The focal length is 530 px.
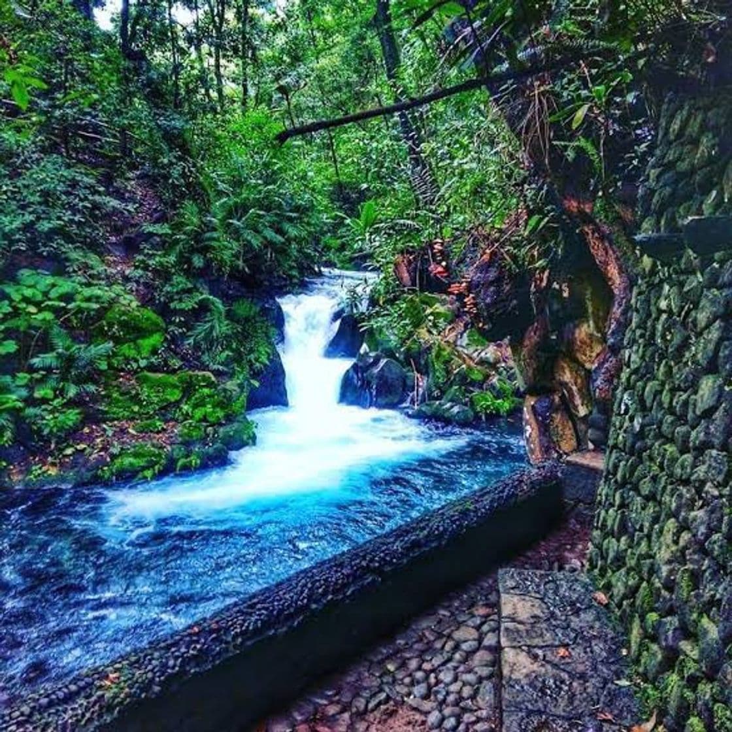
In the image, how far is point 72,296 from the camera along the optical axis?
871 centimetres

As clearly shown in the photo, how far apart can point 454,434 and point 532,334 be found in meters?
3.94

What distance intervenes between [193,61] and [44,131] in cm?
630

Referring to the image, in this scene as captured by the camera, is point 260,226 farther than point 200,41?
No

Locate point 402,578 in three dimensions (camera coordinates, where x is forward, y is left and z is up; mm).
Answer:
(3461, -237, -1388)

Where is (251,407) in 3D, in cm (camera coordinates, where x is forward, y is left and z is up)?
(1095, 237, -86)

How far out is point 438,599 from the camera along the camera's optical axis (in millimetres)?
3693

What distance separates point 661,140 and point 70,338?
8321 millimetres

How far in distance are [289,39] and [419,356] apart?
12.9 meters

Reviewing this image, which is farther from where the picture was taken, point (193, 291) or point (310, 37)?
point (310, 37)

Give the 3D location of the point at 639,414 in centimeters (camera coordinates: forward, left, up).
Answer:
(309, -159, -28)

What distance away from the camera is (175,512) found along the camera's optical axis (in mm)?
6746

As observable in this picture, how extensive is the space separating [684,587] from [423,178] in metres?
7.40

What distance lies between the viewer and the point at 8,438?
23.4ft

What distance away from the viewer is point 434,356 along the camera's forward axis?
34.8ft

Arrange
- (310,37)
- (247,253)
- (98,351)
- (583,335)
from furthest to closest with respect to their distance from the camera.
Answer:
(310,37) > (247,253) > (98,351) > (583,335)

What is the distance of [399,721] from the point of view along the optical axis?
8.90 ft

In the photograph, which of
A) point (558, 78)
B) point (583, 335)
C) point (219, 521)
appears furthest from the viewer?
point (219, 521)

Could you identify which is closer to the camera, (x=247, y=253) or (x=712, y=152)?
(x=712, y=152)

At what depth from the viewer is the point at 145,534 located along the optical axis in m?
6.17

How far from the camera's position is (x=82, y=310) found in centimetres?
860

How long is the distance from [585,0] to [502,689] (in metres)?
3.75

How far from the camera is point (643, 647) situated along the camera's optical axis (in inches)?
102
